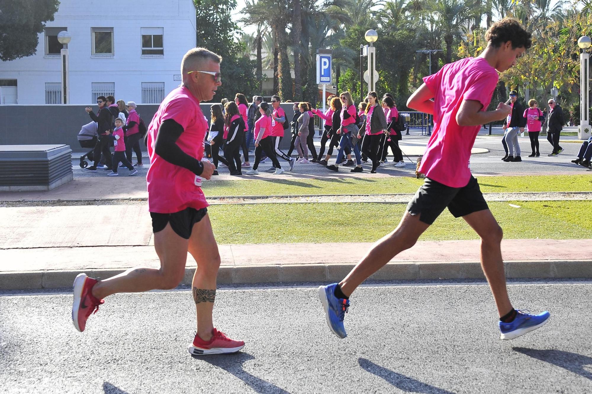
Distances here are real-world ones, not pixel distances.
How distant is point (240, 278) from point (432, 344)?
2256 mm

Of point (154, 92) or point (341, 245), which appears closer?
point (341, 245)

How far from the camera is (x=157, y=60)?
39.8m

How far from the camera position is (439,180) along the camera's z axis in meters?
4.04

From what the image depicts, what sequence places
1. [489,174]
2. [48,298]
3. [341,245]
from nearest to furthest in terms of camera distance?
1. [48,298]
2. [341,245]
3. [489,174]

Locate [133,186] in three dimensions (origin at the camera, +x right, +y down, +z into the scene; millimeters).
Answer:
(-3067, -207, 12766)

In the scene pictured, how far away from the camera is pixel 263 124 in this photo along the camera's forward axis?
48.6ft

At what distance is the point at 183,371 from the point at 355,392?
1014mm

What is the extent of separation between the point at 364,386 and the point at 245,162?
13.1 meters

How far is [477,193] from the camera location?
4180 mm

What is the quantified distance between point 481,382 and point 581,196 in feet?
27.1

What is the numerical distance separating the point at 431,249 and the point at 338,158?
8.62 metres

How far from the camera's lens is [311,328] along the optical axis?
4.71 m

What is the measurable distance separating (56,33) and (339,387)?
1576 inches

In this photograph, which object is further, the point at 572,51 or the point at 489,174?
the point at 572,51

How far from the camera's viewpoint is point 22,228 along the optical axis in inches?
321

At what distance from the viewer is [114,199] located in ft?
36.0

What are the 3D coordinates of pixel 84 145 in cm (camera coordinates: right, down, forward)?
(-515, -125, 1645)

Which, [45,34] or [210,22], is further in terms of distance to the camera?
[210,22]

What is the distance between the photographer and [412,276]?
6.20m

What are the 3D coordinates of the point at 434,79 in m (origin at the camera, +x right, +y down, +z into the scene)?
(0.88, -0.75, 4.32)

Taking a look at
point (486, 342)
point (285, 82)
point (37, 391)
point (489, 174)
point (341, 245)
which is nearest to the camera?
point (37, 391)

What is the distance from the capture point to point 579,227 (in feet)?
27.1
